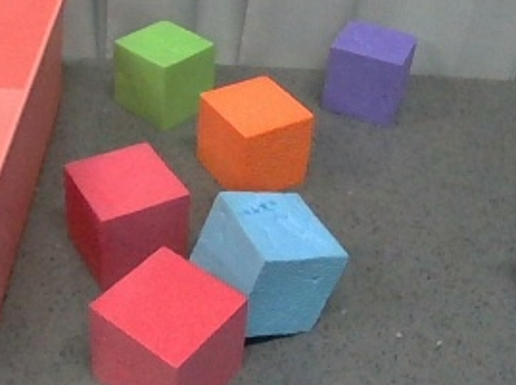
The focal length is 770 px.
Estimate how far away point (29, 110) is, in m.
0.484
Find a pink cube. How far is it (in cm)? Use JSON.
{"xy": [169, 324], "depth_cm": 38.0}
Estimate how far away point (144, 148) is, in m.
0.505
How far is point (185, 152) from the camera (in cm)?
60.6
